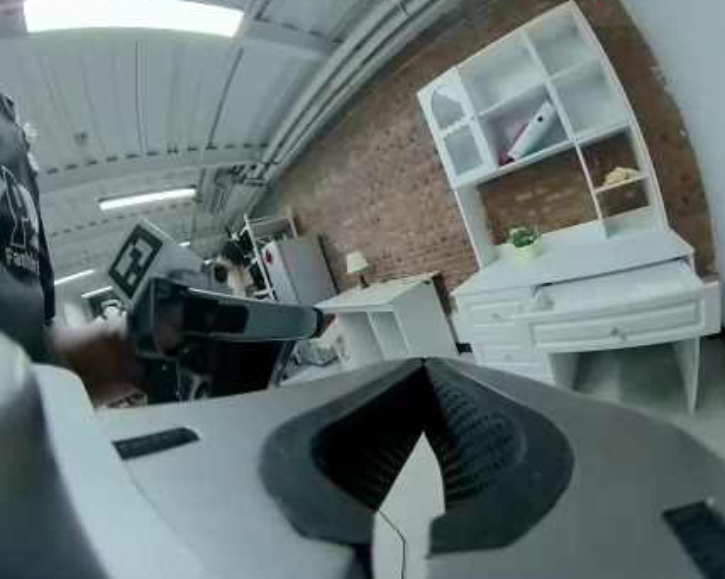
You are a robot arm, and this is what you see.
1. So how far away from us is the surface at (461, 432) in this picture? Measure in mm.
86 mm.
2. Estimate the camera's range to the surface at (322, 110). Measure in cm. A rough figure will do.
216 cm.
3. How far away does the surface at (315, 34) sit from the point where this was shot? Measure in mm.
1533 mm.
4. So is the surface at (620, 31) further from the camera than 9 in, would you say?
Yes.
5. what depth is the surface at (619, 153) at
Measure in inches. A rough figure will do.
30 in.
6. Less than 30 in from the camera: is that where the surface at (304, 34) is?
No.
